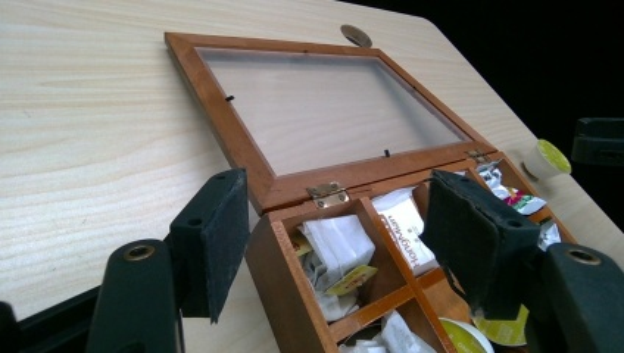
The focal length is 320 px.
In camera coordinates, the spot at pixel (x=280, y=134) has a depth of 0.271 meters.
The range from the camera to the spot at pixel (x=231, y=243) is 0.082 meters.
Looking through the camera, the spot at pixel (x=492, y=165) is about 0.298 meters away.
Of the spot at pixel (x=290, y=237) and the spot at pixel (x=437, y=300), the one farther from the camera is the spot at pixel (x=437, y=300).
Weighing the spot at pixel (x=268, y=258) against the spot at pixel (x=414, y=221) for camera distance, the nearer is the spot at pixel (x=268, y=258).
